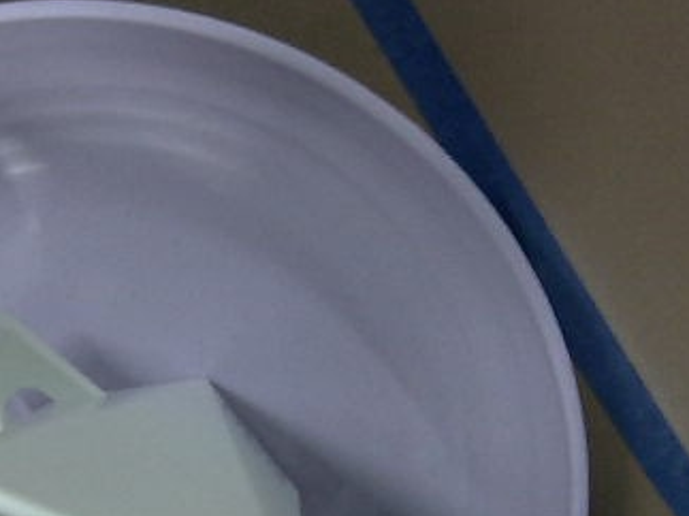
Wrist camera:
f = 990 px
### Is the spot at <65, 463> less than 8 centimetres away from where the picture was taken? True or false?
False

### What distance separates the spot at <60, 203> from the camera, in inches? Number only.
8

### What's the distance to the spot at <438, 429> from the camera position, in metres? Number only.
0.21

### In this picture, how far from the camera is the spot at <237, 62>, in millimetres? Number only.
183

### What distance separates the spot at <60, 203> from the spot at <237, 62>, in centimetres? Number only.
5

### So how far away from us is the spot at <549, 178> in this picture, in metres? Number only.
0.21

